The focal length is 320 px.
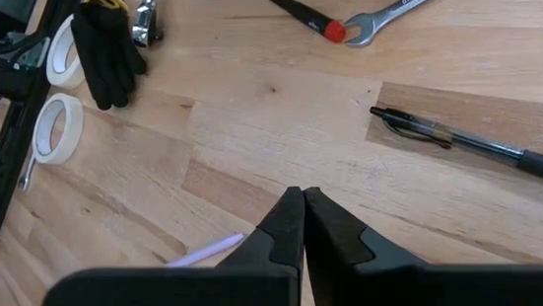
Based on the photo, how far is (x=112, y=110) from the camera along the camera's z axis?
404 millimetres

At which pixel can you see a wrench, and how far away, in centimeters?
(417,2), 21.8 centimeters

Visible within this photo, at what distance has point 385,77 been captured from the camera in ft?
0.74

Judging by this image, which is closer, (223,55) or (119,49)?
(223,55)

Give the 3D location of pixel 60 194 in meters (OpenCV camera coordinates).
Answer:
(-0.285, 0.057, 0.435)

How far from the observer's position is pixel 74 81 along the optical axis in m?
0.46

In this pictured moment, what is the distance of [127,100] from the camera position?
378 millimetres

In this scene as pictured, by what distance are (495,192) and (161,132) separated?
0.983 ft

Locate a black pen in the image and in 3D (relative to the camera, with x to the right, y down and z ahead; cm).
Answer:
(466, 143), at (11.6, -0.6, 18.9)

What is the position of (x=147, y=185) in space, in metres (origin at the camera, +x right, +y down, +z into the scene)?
(-0.131, 0.034, 0.341)

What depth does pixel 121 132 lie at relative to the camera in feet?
1.26

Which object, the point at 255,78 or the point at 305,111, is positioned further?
the point at 255,78

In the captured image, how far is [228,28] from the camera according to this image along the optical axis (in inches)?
12.58

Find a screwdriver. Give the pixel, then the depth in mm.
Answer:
[281, 2], 281 mm

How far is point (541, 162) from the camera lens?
0.17 meters

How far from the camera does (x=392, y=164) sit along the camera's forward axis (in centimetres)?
21.1

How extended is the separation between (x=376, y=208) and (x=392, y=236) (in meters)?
0.02

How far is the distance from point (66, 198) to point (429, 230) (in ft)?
1.42

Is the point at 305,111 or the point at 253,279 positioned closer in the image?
the point at 253,279
